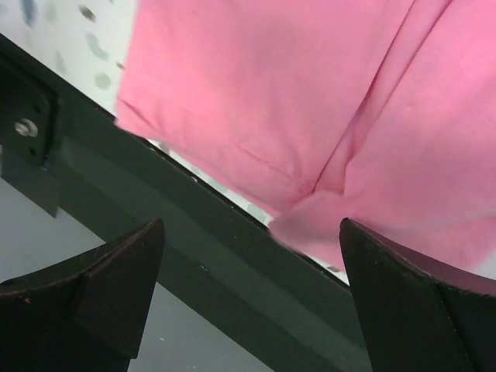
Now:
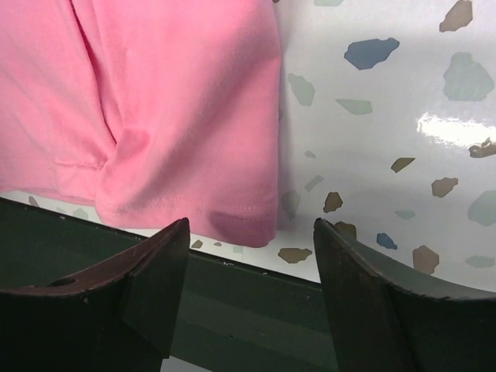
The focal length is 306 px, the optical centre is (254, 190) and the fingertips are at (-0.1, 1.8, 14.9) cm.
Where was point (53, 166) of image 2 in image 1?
[232, 146]
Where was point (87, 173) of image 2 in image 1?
[280, 179]
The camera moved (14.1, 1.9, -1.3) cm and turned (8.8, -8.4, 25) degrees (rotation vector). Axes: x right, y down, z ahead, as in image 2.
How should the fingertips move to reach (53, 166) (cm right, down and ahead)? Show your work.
In image 1: (232, 146)
Lens distortion: small
Corrected for the turn = (232, 146) rotated by (-8.8, 8.4, -25) degrees = (269, 196)
Parallax in x = 269 - 53 = 216 px
Pixels from centre = 269 - 254 = 15 px
Depth = (focal length × move right - pixels from centre × move ahead) / parallax = (306 × 14.1 - 15 × (-1.3)) / 216 = (4314.6 - (-19.5)) / 216 = 4334.1 / 216 = 20.1 cm
Right of the camera ≈ -13.4 cm
Down from the camera ≈ -1.6 cm
Offset = (right, down, depth) - fingertips = (-13.4, -1.6, 20.1) - (-0.1, 1.8, 14.9) = (-13.3, -3.4, 5.2) cm
Would the fingertips close on that exact spot? no
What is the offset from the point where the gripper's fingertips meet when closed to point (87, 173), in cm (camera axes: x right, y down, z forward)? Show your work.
In image 1: (280, 179)
Lens distortion: small
Corrected for the turn = (280, 179) rotated by (-8.8, 8.4, -25) degrees = (328, 205)
Parallax in x = 328 - 87 = 241 px
Pixels from centre = 328 - 254 = 74 px
Depth = (focal length × move right - pixels from centre × move ahead) / parallax = (306 × 14.1 - 74 × (-1.3)) / 241 = (4314.6 - (-96.2)) / 241 = 4410.8 / 241 = 18.3 cm
Right of the camera = (x - centre x) × depth / focal length = (87 - 254) × 18.3 / 306 = -10.0 cm
Down from the camera = (y - centre y) × depth / focal length = (173 - 190) × 18.3 / 306 = -1.0 cm
Offset = (right, down, depth) - fingertips = (-10.0, -1.0, 18.3) - (-0.1, 1.8, 14.9) = (-9.9, -2.8, 3.4) cm
Would the fingertips close on that exact spot? no
